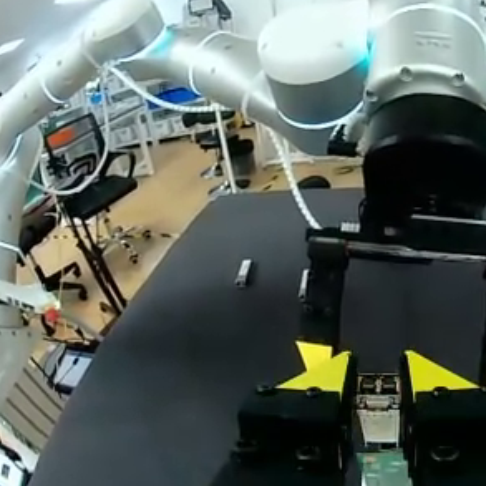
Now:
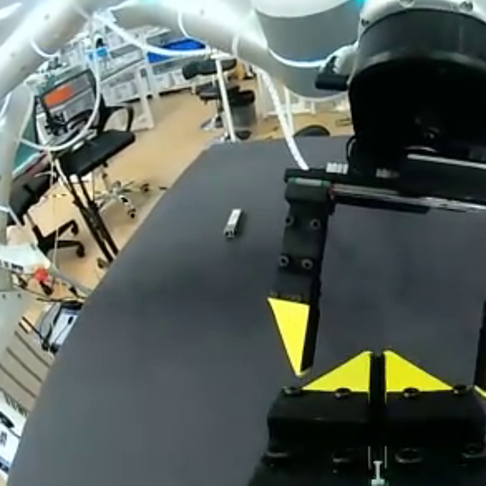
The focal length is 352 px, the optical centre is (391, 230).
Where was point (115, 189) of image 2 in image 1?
[117, 234]
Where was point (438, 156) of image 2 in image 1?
[438, 215]
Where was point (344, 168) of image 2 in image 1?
[356, 227]
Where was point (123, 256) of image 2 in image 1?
[135, 302]
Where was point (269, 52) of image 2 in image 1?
[278, 113]
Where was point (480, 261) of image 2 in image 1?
[478, 302]
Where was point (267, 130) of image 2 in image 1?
[267, 179]
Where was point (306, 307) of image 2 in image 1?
[328, 348]
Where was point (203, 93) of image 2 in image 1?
[203, 142]
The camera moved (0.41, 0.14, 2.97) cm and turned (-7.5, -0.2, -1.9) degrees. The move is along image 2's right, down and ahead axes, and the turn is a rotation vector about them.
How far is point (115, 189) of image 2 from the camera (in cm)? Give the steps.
Match in image 1: (117, 234)
Lens distortion: too large to triangulate
Depth ≈ 183.1 cm
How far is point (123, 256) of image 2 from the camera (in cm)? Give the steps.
Match in image 1: (135, 302)
Lens distortion: too large to triangulate
Depth ≈ 40.1 cm
